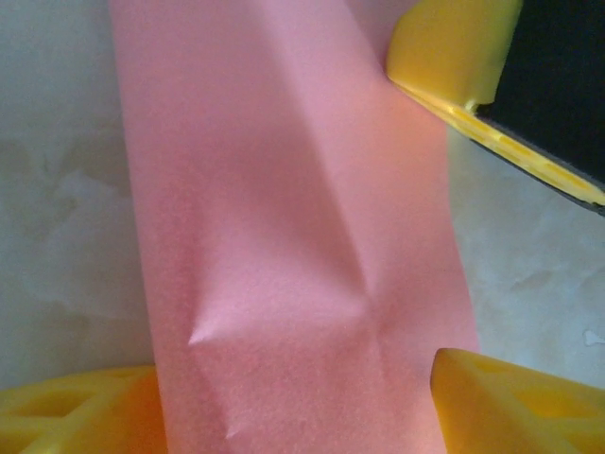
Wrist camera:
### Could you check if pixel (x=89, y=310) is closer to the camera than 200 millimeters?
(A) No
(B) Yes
B

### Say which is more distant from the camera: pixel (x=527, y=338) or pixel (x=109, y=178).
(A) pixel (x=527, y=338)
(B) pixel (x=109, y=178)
A

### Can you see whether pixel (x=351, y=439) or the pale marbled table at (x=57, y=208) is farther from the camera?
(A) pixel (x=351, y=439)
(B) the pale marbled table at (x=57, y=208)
A

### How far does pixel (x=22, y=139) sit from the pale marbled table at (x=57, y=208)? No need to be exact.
15 millimeters

